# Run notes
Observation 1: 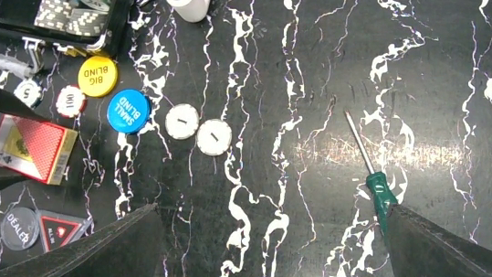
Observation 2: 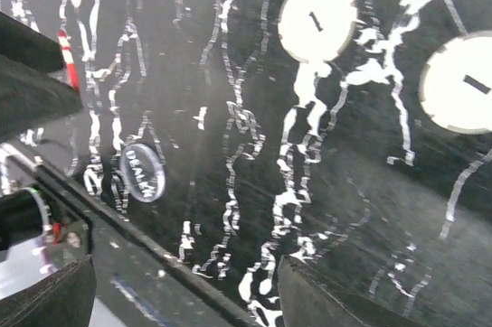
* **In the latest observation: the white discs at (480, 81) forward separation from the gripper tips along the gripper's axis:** 0.058 metres
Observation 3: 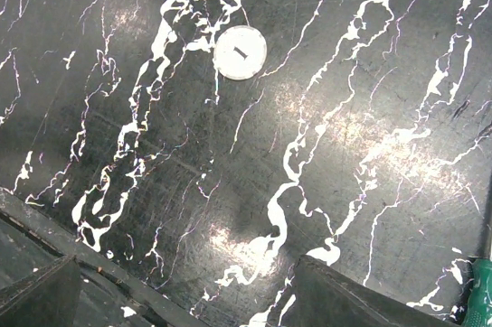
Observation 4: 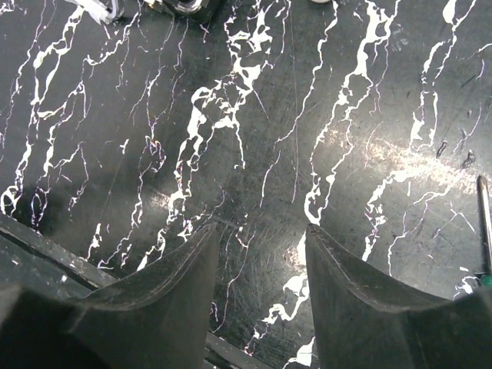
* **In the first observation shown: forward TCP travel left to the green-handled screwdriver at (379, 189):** 0.129 metres
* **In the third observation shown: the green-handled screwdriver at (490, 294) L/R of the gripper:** right
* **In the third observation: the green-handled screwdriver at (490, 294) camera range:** 0.247 metres
